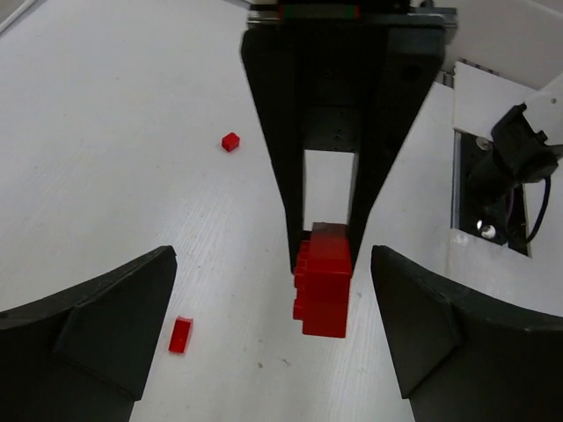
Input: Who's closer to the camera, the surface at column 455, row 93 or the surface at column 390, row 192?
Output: The surface at column 390, row 192
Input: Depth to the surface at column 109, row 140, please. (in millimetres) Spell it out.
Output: Four hundred forty-two millimetres
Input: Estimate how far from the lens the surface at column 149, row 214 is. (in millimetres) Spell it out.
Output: Four hundred eight millimetres
